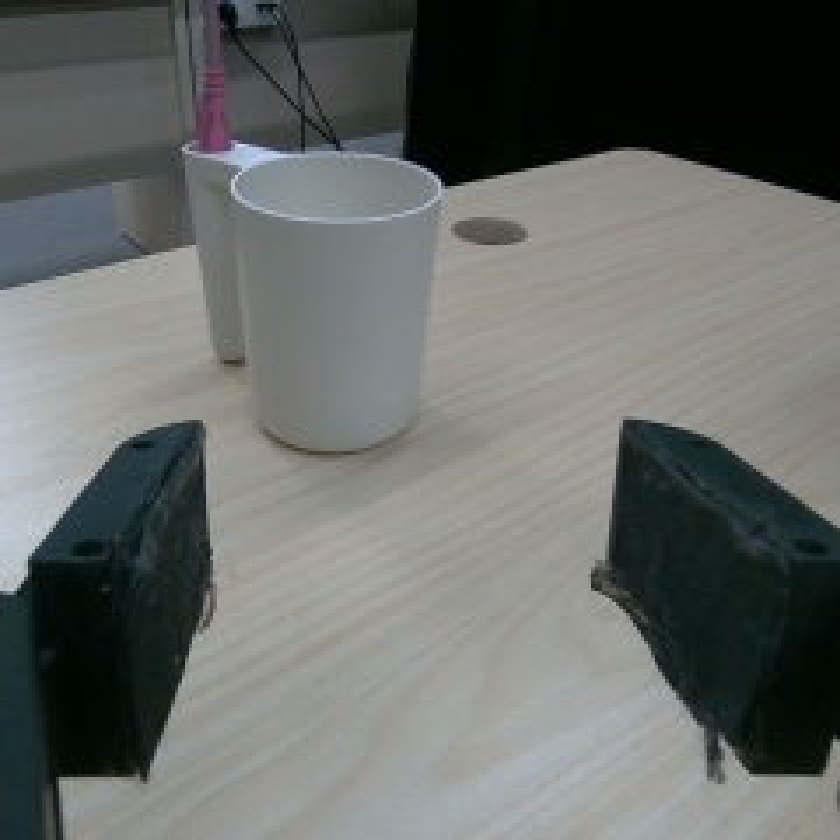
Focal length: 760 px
What length does the white cup have? Roughly is fine.
Answer:
About 117 millimeters.
Teleop here, how wide is the white cup so I can set the jaws? Roughly is fine.
Answer:
About 67 millimeters.
